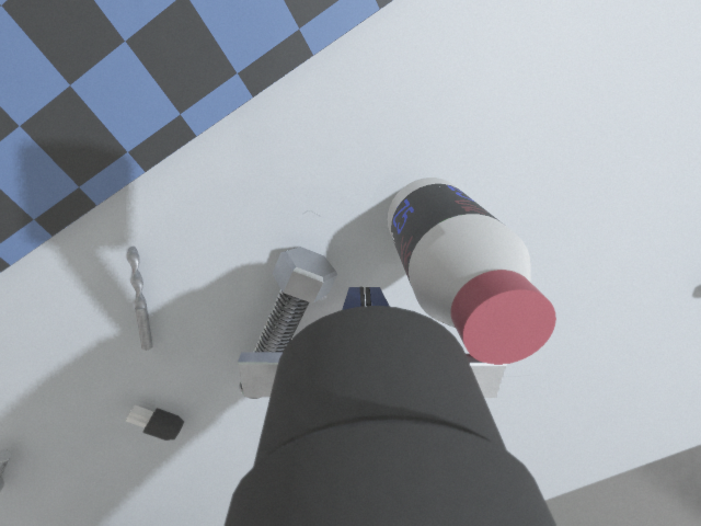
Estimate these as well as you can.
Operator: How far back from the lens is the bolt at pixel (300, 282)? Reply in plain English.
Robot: The z-distance from the camera to the bolt at pixel (300, 282) is 0.188 meters.
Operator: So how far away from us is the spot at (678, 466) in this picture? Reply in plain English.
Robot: The depth at the spot at (678, 466) is 1.520 meters.
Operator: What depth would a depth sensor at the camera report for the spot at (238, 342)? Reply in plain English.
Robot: From the viewpoint of this photo, the spot at (238, 342) is 0.244 meters away.
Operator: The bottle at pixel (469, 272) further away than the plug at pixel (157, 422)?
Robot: No.
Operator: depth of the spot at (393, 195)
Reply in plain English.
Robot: Judging by eye, the spot at (393, 195) is 0.201 meters from the camera.
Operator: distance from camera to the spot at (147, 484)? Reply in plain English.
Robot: Along the camera's viewing axis, the spot at (147, 484) is 0.313 meters out.
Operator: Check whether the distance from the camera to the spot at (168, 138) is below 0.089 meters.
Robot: No.
